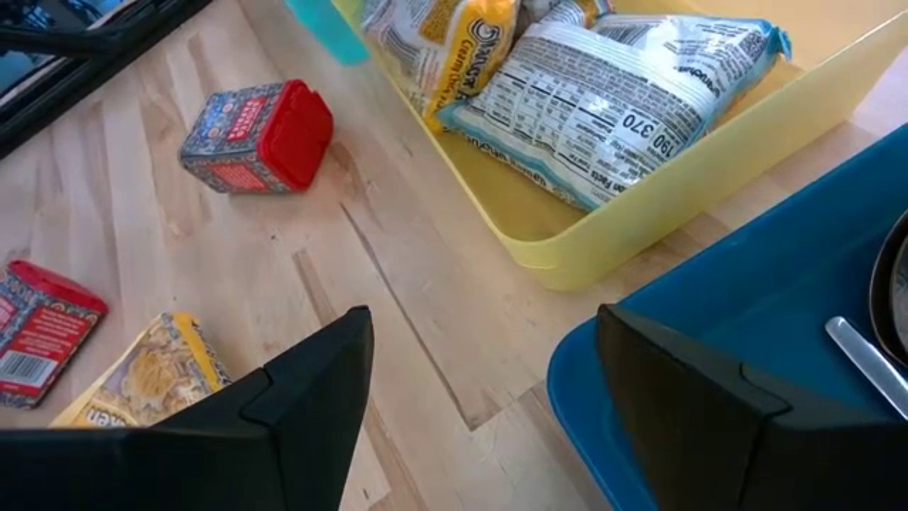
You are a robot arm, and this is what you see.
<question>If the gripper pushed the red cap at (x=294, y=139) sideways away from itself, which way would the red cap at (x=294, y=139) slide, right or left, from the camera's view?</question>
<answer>left</answer>
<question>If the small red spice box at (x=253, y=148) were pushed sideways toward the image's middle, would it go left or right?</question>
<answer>right</answer>
